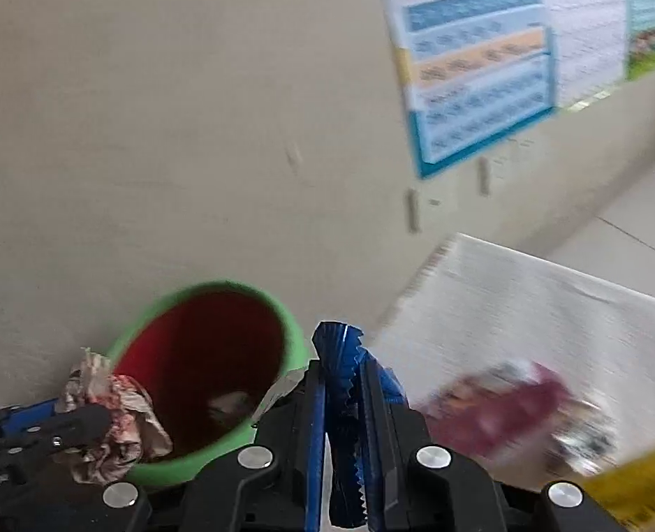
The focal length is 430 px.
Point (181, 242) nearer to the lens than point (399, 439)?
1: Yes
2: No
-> 2: No
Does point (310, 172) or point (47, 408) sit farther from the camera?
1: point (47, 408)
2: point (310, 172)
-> 2: point (310, 172)
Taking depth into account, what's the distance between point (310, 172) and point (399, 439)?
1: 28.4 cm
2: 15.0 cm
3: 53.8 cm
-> 3: 53.8 cm
